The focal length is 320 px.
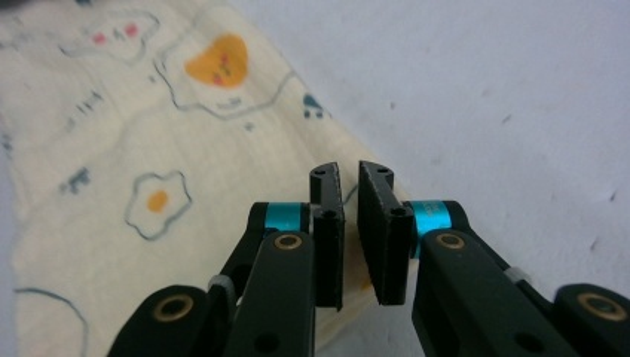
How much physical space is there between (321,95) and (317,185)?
6.7cm

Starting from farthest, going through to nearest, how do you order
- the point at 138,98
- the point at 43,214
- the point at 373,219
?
1. the point at 138,98
2. the point at 43,214
3. the point at 373,219

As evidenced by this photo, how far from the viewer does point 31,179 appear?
164 mm

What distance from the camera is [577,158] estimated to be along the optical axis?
112 millimetres

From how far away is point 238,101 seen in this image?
15.8 cm

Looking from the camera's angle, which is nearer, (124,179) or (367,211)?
(367,211)

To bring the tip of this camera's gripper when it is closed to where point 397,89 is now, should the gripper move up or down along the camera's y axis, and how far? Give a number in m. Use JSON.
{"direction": "up", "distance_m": 0.045}

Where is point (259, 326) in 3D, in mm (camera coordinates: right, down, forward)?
(-8, 22, 48)

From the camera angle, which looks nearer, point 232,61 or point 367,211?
point 367,211

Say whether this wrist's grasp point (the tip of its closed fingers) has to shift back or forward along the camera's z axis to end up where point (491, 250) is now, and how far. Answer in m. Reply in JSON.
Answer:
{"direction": "back", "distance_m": 0.040}

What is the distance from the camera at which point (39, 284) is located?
0.439ft

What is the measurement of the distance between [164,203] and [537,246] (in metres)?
0.141

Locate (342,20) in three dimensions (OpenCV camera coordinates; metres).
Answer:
(0.015, -0.083, 0.170)

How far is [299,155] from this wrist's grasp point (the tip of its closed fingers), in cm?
3.2

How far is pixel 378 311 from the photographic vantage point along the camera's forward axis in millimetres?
102

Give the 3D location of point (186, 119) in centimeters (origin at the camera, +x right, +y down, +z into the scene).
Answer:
(-6.3, -2.9, 16.0)

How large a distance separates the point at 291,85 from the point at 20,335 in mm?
151

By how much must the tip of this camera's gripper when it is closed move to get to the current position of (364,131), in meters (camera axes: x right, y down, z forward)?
(0.012, -0.026, 0.023)

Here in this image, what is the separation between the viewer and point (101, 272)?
130 millimetres

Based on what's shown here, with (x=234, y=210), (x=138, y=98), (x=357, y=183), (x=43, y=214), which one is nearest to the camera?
(x=357, y=183)

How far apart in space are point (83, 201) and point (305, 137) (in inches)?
4.24

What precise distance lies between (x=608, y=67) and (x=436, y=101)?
0.066 meters

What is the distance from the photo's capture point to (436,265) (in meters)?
0.062

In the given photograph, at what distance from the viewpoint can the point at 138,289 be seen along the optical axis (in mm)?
123

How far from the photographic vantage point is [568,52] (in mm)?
133

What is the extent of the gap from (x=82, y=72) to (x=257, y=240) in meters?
0.193

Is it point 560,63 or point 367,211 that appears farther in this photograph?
point 560,63
